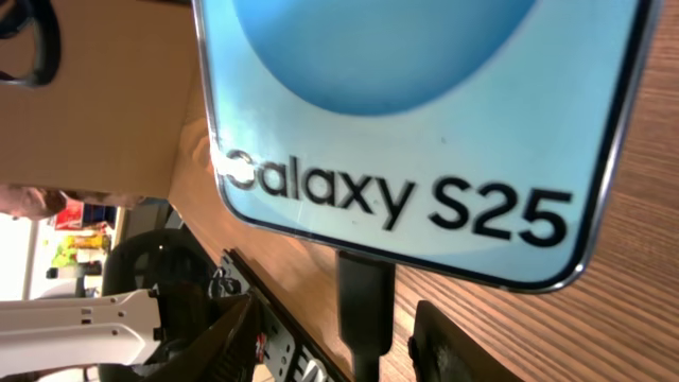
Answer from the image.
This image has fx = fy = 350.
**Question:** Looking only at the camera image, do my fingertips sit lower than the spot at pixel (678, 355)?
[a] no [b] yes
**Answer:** a

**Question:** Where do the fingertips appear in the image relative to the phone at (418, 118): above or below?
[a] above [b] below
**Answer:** b

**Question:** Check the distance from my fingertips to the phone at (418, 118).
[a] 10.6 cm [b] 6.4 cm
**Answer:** b

